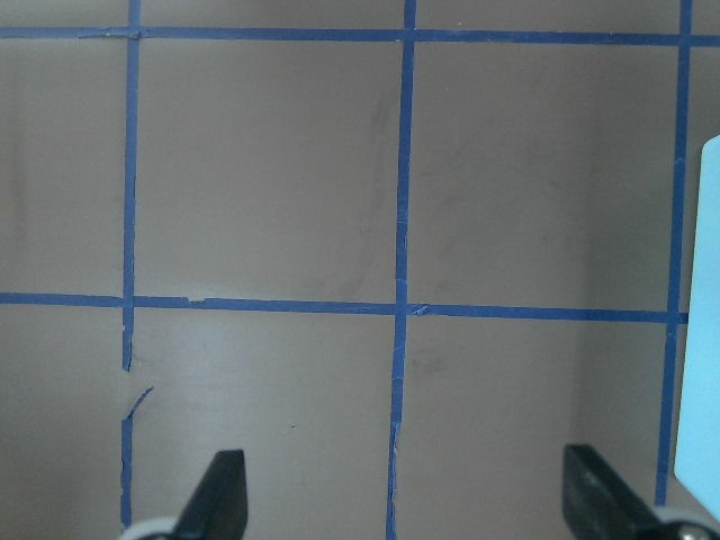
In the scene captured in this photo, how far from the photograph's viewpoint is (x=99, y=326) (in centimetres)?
47.1

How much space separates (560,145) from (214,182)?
306 millimetres

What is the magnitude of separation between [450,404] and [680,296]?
22.3 cm

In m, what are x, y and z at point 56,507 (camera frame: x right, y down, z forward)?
(-0.289, 0.225, 0.481)

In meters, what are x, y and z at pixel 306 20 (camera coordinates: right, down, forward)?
(-0.053, -0.215, 0.454)

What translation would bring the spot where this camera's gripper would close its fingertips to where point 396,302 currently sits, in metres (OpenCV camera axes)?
(0.016, -0.028, 0.304)

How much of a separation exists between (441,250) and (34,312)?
37.4 cm

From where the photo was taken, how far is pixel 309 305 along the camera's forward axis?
0.466 meters

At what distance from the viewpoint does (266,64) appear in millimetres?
456

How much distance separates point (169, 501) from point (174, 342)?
0.485 ft

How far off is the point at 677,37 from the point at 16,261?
618 millimetres

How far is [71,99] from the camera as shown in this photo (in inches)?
18.20

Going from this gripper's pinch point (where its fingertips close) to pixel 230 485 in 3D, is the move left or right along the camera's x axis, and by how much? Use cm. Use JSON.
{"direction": "left", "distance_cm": 4.4}

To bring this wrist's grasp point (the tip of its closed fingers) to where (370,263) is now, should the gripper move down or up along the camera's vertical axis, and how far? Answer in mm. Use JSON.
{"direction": "up", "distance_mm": 62}

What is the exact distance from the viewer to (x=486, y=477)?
46.9cm

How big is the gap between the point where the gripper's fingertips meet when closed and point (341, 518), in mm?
359

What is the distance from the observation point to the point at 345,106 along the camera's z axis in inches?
17.97

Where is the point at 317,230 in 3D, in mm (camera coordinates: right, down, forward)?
(-44, -32, 462)

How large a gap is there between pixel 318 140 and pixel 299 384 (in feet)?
0.718

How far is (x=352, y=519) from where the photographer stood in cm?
47.4

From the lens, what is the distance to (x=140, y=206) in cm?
46.5

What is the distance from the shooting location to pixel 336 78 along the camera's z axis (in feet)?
1.494
